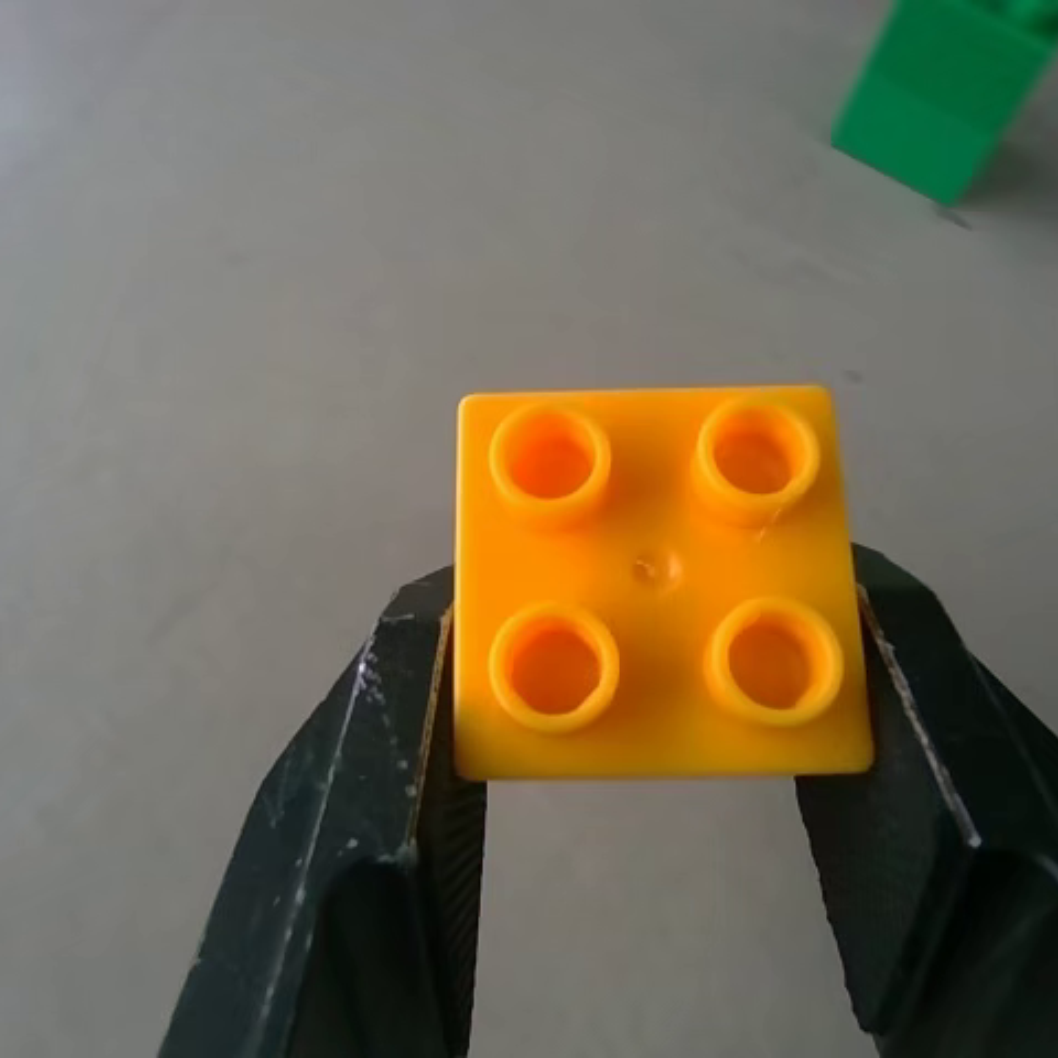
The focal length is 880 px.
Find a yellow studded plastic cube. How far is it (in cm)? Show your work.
Pixel: (660, 596)
Edges: (456, 586), (851, 579)
Size in pixels = √((851 − 456)² + (586 − 579)²) = 395 px
Physical size ≈ 3.4 cm
Distance = focal length × physical size / size in pixels = 880 × 3.4 / 395 = 7.6 cm
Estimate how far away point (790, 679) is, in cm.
7.3
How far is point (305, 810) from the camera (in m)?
0.06
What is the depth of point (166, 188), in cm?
15.7
